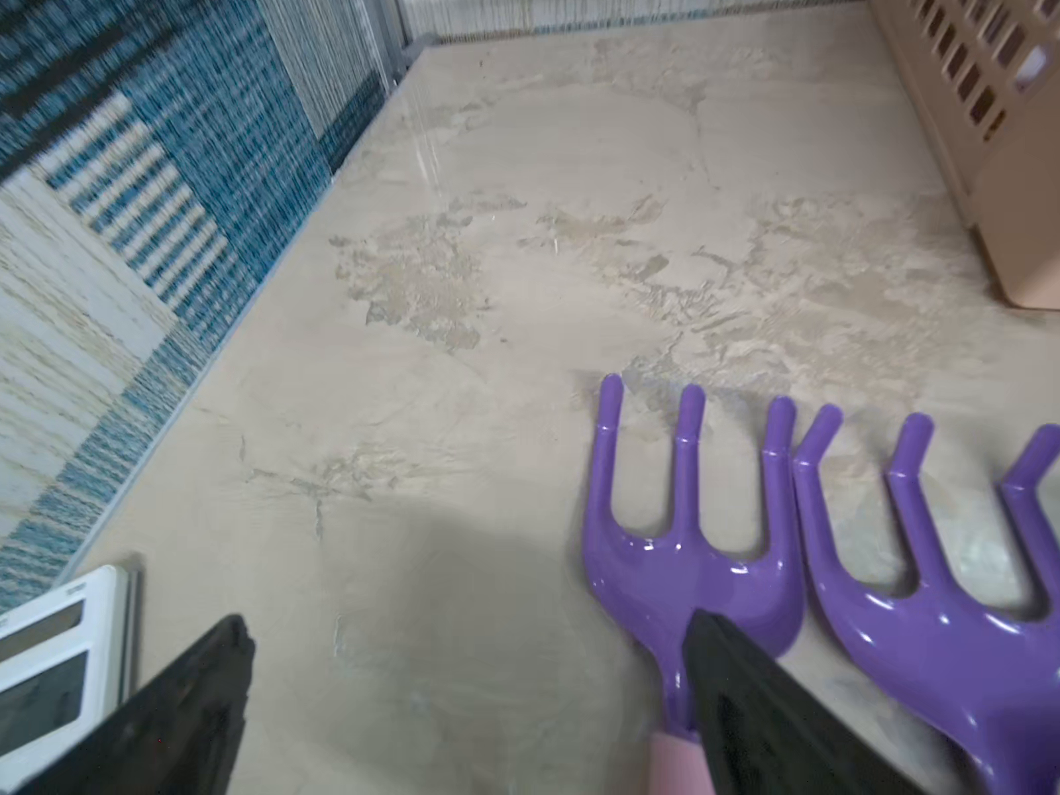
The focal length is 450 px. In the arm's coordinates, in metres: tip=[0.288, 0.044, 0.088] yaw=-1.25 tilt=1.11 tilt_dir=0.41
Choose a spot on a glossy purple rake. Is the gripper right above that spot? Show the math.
Glossy purple rake: pixel (684, 593)
Spot straight below the gripper: (514, 676)
Gap right in the image ≈ 0.060 m
Gap up in the image ≈ 0.021 m
Image right, in the arm's axes = (cos(yaw), sin(yaw)) = (cos(-1.25), sin(-1.25)) = (0.315, -0.949)
Image up, in the arm's axes = (-sin(yaw), cos(yaw)) = (0.949, 0.315)
Move = gap right × image right + gap up × image up = 0.060 × (0.315, -0.949) + 0.021 × (0.949, 0.315) = (0.039, -0.050) m
Target = tip + move = (0.288, 0.044) + (0.039, -0.050) = (0.327, -0.006) m
Distance to move = √(0.039² + (-0.050)²) = 0.063 m
Lined up (within 0.02 m)? 0.063 ≥ 0.02, so no
